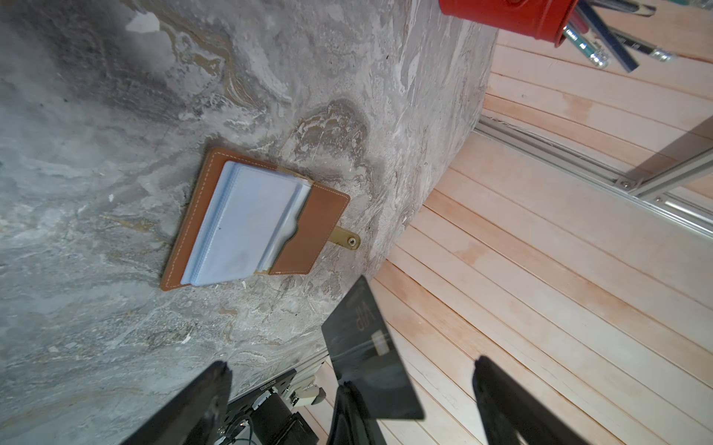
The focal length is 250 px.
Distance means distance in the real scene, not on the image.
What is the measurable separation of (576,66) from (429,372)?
27.58 inches

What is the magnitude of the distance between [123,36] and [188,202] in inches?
3.34

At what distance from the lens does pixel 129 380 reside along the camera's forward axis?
0.671 feet

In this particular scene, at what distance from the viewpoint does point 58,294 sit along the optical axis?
13.4 cm

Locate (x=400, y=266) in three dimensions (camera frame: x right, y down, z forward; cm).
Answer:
(15.2, 10.2, 74.0)

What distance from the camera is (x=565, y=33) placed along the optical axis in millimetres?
233

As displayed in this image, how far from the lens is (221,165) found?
15.9cm

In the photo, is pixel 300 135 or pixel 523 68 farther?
pixel 523 68

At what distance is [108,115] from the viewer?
113 mm

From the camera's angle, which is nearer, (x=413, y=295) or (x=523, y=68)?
(x=523, y=68)

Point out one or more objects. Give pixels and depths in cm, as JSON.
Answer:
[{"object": "thin black plastic card", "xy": [370, 346], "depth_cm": 11.5}, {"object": "snap-button strap", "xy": [347, 240], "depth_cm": 32.4}, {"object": "tan-brown leather card holder", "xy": [308, 231], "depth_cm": 26.4}]

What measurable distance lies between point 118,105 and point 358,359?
15.9 cm

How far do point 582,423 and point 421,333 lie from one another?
1.224 ft

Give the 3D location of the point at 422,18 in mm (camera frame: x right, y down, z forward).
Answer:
(73, -196, 247)

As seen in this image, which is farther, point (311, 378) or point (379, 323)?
point (311, 378)

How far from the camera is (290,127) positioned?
0.195 m

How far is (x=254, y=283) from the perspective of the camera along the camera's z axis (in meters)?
0.270

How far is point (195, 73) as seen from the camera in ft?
0.423
